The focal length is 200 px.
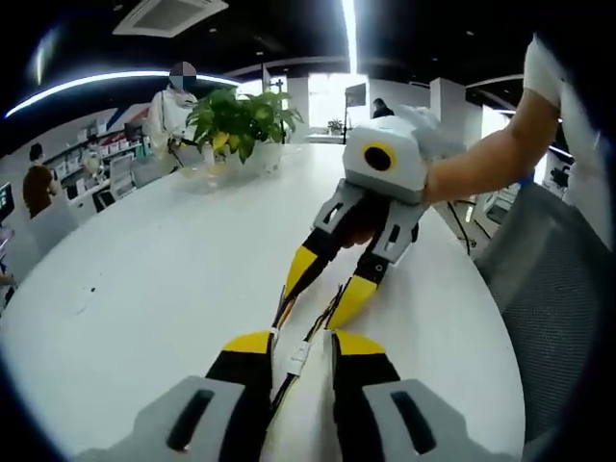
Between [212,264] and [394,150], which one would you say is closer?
[394,150]

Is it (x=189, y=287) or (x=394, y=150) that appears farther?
(x=189, y=287)

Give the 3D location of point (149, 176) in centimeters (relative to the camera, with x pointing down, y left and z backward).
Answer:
(-82.2, 205.0, -200.1)

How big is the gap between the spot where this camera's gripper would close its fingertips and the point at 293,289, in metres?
0.05

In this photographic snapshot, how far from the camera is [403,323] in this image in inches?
6.83

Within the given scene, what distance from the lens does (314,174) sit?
647 millimetres

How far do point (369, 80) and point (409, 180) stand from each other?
5643mm

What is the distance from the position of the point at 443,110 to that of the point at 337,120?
2554 mm

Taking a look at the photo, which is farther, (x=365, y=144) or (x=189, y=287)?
(x=189, y=287)

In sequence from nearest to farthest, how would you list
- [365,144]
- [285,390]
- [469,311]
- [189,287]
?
[285,390] < [365,144] < [469,311] < [189,287]

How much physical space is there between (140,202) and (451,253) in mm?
892

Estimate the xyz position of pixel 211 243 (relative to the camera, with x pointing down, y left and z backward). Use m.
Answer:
(0.008, 0.152, -0.304)

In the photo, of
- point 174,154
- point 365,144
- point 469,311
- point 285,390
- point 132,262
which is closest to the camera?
point 285,390

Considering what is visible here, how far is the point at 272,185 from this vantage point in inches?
22.03

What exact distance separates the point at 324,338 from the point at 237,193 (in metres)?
0.45

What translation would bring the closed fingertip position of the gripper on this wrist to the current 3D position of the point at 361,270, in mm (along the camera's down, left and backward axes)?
(-25, -47, -34)

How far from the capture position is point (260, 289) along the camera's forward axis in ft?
0.73

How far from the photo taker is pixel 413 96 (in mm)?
3716

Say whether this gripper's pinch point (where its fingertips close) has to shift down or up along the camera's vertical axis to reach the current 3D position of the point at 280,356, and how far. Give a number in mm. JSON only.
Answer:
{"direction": "down", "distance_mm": 50}

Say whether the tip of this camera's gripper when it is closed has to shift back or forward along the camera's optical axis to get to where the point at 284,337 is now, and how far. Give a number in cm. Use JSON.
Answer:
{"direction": "forward", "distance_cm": 4.6}

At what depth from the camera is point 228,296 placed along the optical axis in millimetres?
211

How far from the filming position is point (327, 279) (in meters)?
0.23

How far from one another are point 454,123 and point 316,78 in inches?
140.59

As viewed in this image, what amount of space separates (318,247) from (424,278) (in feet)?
0.52

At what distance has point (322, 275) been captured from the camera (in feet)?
0.79

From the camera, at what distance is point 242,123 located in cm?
50.0

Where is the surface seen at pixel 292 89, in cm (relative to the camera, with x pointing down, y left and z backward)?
(-391.8, 35.1, -429.2)
